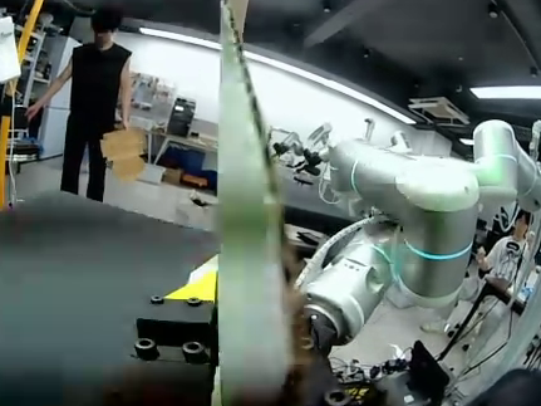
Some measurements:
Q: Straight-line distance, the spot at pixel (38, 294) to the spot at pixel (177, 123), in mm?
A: It's about 4194 mm.
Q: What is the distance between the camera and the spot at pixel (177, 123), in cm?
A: It's roughly 400.5 cm from the lens.
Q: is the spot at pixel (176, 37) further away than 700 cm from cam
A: No
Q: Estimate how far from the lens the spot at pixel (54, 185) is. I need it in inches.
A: 88.4 in, roughly.
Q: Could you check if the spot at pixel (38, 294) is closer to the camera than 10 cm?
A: No
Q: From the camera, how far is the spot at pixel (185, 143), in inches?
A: The camera is 161.6 in from the spot at pixel (185, 143).
